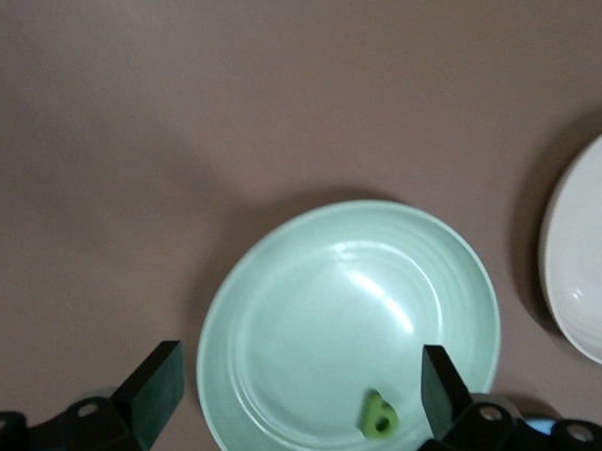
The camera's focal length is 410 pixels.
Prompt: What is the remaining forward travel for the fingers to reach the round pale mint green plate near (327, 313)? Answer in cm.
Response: roughly 10.2 cm

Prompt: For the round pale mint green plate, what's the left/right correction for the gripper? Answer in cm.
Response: 0.9 cm right

